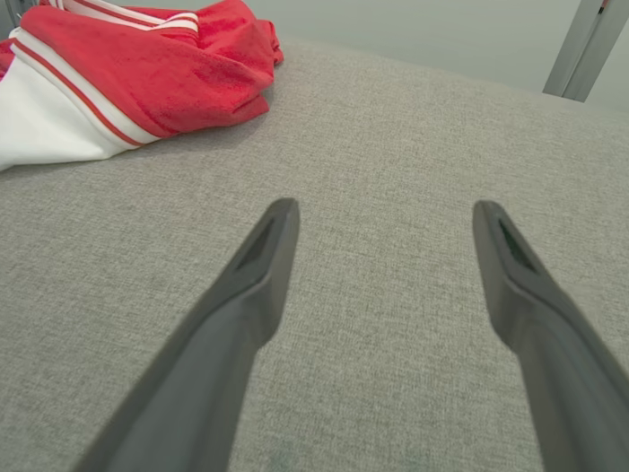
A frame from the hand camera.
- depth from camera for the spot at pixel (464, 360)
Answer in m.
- 0.190m
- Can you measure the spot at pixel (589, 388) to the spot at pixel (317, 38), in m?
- 0.766m
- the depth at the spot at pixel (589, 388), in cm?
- 5.9cm
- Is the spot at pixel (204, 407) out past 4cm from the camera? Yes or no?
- yes
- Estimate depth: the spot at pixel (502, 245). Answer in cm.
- 8.4cm
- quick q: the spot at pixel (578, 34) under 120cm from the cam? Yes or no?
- yes
